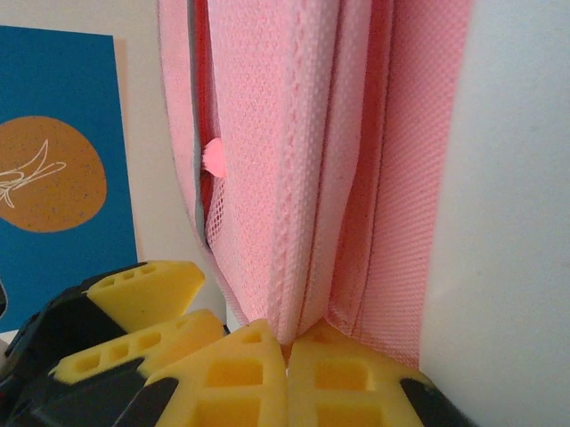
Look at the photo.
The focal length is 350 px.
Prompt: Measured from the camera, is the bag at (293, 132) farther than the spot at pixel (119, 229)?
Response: Nope

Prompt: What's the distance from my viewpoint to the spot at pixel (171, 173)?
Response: Approx. 55.2 centimeters

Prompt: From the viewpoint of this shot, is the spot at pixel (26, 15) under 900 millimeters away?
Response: Yep

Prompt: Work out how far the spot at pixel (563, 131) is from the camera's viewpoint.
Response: Approx. 3.6 centimeters

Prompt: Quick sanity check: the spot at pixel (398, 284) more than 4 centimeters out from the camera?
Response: Yep

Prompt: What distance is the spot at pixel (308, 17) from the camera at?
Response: Approx. 5.2 centimeters

